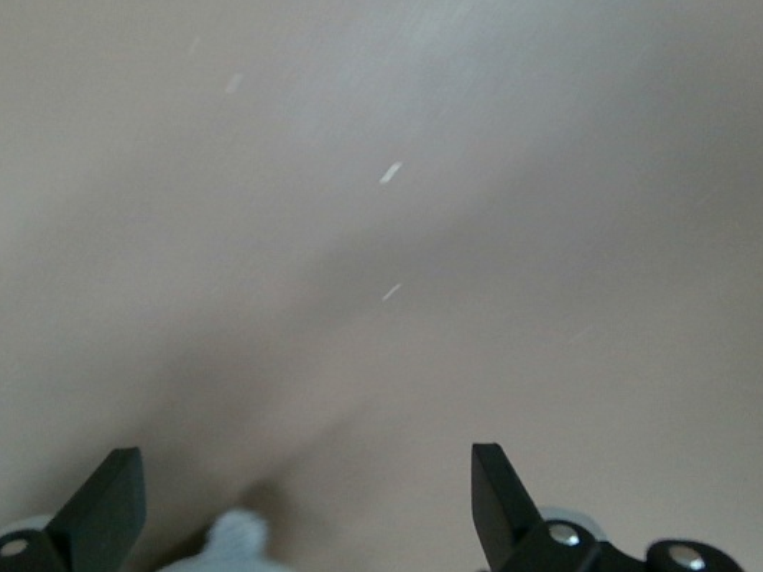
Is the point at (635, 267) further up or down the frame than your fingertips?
Up.

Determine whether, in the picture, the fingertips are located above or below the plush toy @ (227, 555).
Above.

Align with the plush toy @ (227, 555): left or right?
Left.

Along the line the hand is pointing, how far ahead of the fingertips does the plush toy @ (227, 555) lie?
Approx. 8.5 centimetres.

